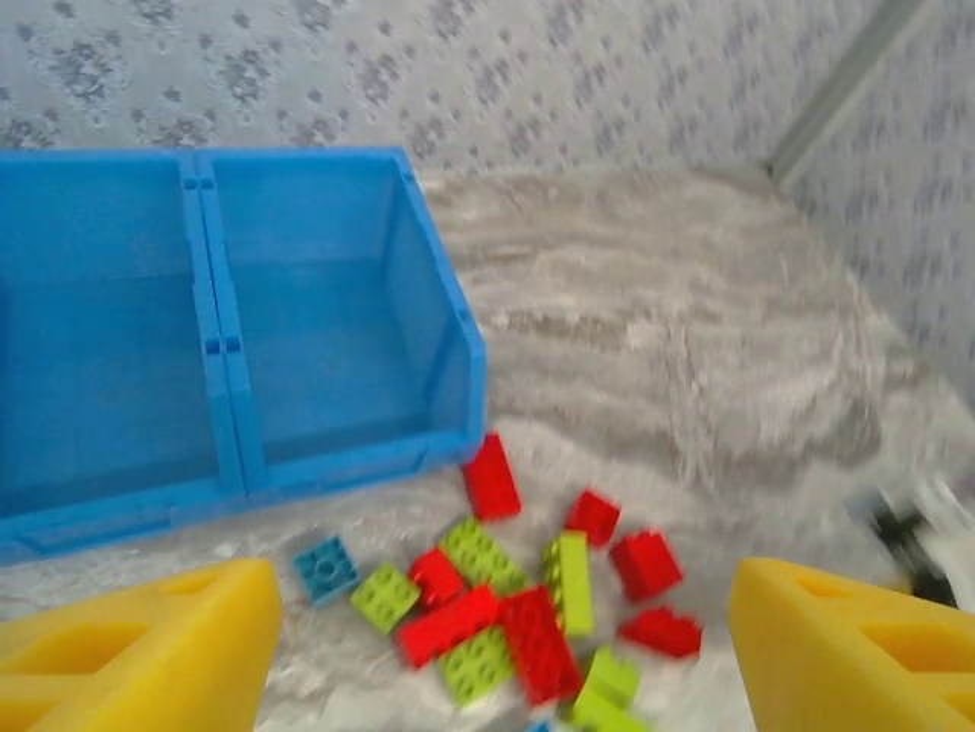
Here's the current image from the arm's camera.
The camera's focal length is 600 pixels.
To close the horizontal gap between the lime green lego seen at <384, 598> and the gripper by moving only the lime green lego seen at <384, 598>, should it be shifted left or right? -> right
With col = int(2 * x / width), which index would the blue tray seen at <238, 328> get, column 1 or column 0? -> column 0
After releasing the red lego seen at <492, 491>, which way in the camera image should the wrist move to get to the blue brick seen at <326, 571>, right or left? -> left
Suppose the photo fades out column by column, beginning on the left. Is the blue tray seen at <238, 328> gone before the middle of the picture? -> yes
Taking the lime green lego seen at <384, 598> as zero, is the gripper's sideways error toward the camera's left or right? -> right
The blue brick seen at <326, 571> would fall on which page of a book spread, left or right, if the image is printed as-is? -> left
